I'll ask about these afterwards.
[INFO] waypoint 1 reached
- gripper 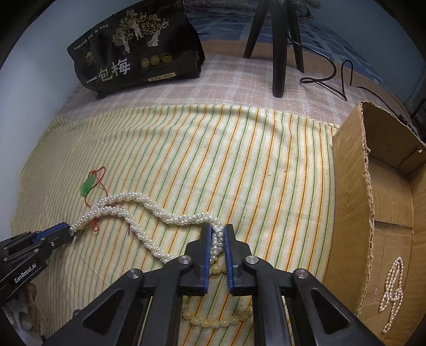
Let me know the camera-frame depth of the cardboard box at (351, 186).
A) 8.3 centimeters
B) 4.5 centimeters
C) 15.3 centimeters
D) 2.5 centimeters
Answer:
A)
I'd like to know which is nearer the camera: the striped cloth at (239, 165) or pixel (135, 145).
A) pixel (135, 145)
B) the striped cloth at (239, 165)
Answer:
B)
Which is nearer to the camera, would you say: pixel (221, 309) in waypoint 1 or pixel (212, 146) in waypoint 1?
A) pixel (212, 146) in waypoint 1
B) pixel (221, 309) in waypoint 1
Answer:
B)
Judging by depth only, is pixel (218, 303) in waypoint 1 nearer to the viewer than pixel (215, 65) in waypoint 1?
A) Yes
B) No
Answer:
A)
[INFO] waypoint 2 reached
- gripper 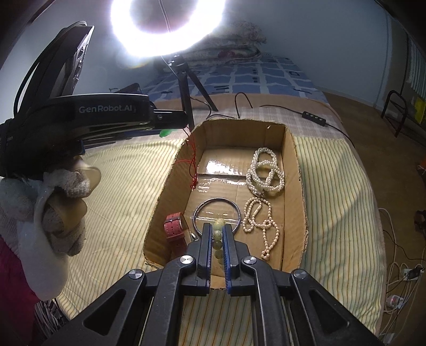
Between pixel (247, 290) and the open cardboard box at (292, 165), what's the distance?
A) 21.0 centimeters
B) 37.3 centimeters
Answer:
A)
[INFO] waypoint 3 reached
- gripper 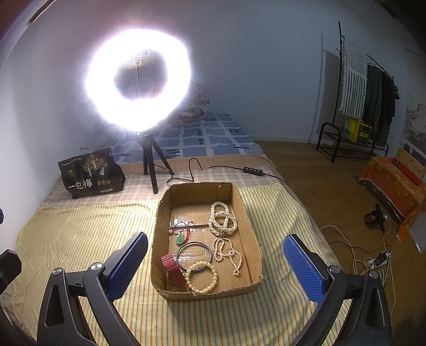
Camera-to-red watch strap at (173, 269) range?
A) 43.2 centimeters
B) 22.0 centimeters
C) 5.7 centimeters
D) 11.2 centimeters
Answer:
B)
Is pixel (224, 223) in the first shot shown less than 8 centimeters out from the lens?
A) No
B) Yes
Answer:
A)
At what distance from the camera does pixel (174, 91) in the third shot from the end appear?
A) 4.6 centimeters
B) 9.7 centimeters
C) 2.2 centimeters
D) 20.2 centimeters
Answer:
D)
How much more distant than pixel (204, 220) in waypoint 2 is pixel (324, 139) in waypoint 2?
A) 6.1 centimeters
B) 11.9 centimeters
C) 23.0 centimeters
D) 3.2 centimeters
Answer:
A)
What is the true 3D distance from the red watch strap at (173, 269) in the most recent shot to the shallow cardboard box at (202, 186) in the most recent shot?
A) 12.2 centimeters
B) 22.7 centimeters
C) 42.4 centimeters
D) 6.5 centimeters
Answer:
B)
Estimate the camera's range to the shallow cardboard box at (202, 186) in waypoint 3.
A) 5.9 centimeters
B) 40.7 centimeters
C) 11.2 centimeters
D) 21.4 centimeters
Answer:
B)
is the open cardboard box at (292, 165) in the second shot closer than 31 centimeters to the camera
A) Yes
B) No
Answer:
A)
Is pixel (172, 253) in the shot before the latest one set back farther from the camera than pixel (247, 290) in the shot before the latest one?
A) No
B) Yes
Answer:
B)
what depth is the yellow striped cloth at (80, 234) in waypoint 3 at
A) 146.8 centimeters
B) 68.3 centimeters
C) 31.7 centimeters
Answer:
C)
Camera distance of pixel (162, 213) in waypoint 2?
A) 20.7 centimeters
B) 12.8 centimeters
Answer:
A)
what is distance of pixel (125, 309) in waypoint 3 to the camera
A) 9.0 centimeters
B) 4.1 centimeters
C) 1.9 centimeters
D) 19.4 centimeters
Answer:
D)
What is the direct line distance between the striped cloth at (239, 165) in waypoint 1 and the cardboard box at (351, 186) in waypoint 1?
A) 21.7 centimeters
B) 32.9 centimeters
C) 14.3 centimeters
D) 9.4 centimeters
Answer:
D)
